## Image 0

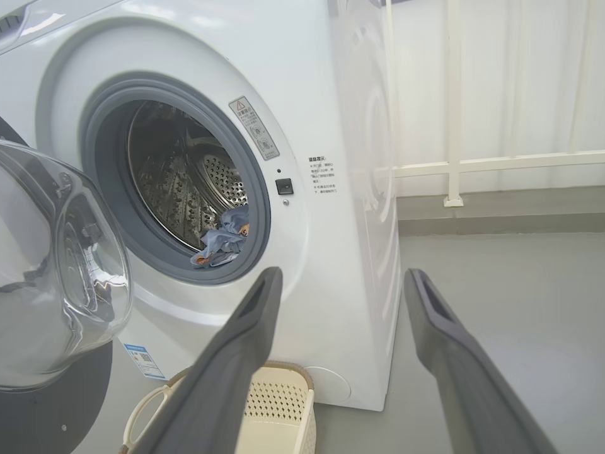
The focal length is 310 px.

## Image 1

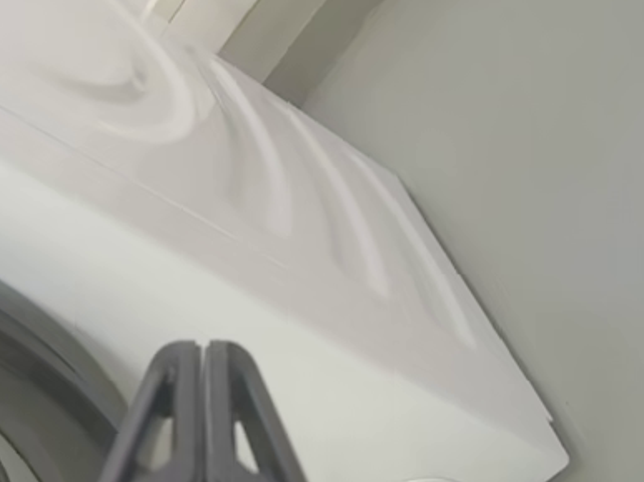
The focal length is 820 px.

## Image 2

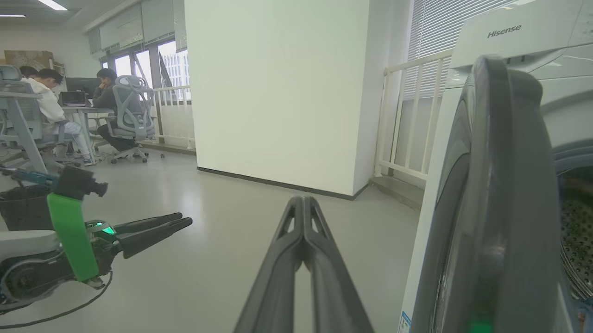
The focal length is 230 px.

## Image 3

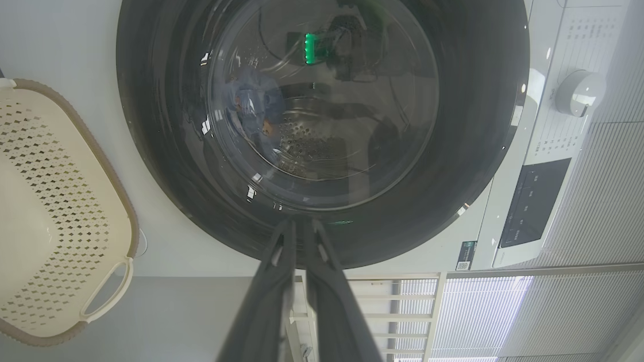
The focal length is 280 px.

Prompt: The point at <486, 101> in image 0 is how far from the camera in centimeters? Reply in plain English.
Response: It's roughly 108.5 centimetres from the lens.

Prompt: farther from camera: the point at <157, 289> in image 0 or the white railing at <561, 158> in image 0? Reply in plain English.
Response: It's the white railing at <561, 158> in image 0.

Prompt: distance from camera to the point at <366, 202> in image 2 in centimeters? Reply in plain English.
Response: About 193.7 centimetres from the camera.

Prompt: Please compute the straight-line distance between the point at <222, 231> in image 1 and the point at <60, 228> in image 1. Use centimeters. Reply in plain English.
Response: ~11.8 centimetres

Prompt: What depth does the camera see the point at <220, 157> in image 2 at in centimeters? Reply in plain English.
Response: 243.3 centimetres, roughly.

